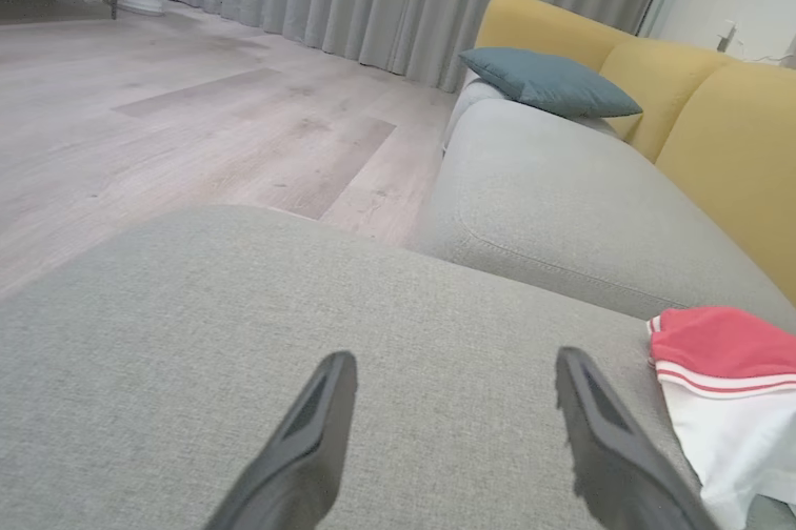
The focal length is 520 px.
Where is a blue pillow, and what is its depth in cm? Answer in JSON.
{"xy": [539, 79], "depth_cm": 157.5}
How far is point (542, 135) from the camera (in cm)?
115.6
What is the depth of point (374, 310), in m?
0.345
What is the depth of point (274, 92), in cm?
216.6
